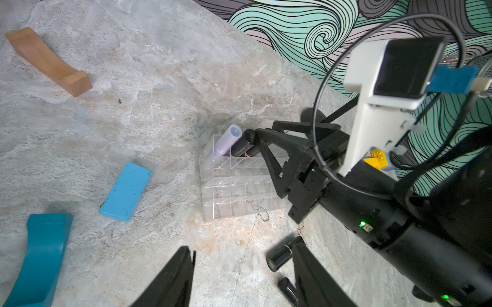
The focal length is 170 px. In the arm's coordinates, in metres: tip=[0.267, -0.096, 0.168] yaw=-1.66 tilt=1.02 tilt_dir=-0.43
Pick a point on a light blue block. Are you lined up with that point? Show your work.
Light blue block: at (118, 206)
Going straight down, the gripper lands at: (182, 251)
Error right in the picture ≈ -0.078 m
Error up in the picture ≈ 0.040 m
Picture right, in the arm's axes = (cos(yaw), sin(yaw)) = (cos(-1.66), sin(-1.66)) = (-0.089, -0.996)
Picture up, in the arm's axes = (-sin(yaw), cos(yaw)) = (0.996, -0.089)
Move = error right * picture right + error up * picture up = -0.078 * (-0.089, -0.996) + 0.040 * (0.996, -0.089) = (0.047, 0.074) m
New position = tip + move = (0.267, -0.096) + (0.047, 0.074) = (0.314, -0.022) m
Length of the move = sqrt(0.047^2 + 0.074^2) = 0.088 m
Lined up (within 0.02 m)? 0.088 >= 0.02, so no
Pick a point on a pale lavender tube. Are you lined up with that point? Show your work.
Pale lavender tube: at (233, 133)
Going straight down, the gripper lands at: (182, 251)
Error right in the picture ≈ 0.016 m
Error up in the picture ≈ 0.110 m
Picture right, in the arm's axes = (cos(yaw), sin(yaw)) = (cos(-1.66), sin(-1.66)) = (-0.089, -0.996)
Picture up, in the arm's axes = (-sin(yaw), cos(yaw)) = (0.996, -0.089)
Move = error right * picture right + error up * picture up = 0.016 * (-0.089, -0.996) + 0.110 * (0.996, -0.089) = (0.108, -0.026) m
New position = tip + move = (0.267, -0.096) + (0.108, -0.026) = (0.375, -0.122) m
Length of the move = sqrt(0.108^2 + (-0.026)^2) = 0.111 m
Lined up (within 0.02 m)? 0.111 >= 0.02, so no
